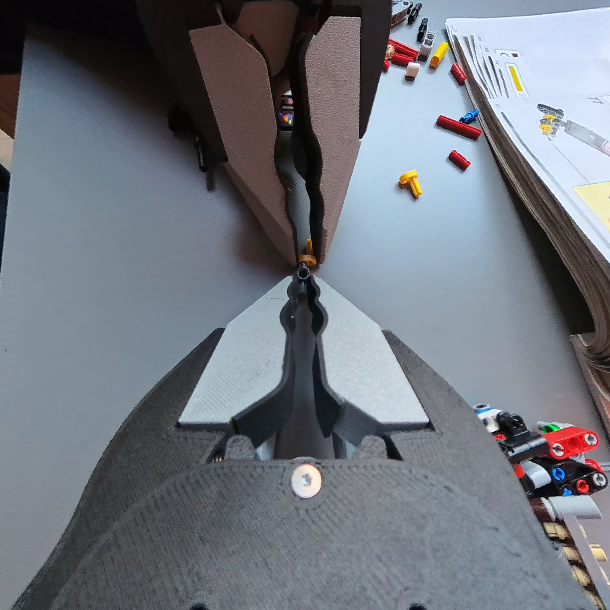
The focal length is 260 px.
[request] Less than 8.9 cm from the camera: is that where point (491, 390) is? Yes or no?
[reply] No
[request] Less than 30 cm from the camera: is that where point (111, 263) is? Yes or no?
[reply] Yes
[request] Less than 8 cm from the camera: is that where point (210, 242) is? Yes or no?
[reply] No
[request] Less than 33 cm from the camera: is that where point (408, 88) is? Yes or no?
[reply] Yes
[request] Less than 7 cm from the camera: is that where point (28, 127) is? Yes or no?
[reply] No
[request] Less than 40 cm from the camera: is that where point (535, 213) is? Yes or no?
[reply] Yes
